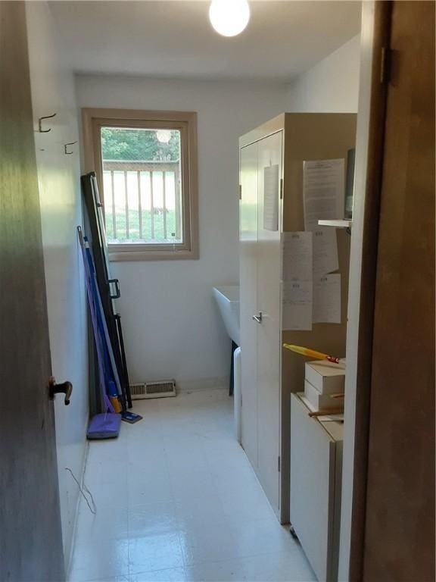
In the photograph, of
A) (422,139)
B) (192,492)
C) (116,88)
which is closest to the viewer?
(422,139)

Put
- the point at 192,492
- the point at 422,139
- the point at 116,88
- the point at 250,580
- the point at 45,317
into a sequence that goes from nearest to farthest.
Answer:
1. the point at 422,139
2. the point at 45,317
3. the point at 250,580
4. the point at 192,492
5. the point at 116,88

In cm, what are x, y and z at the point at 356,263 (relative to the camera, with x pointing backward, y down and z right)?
(-120, -7, 36)

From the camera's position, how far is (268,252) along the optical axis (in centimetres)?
219

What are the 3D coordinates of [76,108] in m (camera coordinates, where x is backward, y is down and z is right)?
(-3.16, -1.25, -0.97)

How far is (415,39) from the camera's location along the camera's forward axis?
94 cm

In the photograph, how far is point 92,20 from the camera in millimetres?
2266

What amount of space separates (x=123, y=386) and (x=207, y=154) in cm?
186

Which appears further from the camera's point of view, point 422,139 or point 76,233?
point 76,233

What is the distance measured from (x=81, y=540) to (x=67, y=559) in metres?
0.18

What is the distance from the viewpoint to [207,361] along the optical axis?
382 centimetres

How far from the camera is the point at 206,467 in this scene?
107 inches

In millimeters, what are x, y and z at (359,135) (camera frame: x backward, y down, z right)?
(-1152, -389, 355)

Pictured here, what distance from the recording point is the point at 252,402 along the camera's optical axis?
103 inches

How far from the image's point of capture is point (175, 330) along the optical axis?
12.1 feet

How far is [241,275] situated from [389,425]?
169 centimetres

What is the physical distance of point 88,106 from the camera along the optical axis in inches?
129

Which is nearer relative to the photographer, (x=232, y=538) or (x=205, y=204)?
(x=232, y=538)

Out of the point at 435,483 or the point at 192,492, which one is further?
the point at 192,492

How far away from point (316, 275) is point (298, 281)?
0.08 meters

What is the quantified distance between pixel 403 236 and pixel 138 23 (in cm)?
194

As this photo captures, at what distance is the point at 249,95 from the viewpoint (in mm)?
3510

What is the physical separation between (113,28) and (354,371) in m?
2.12
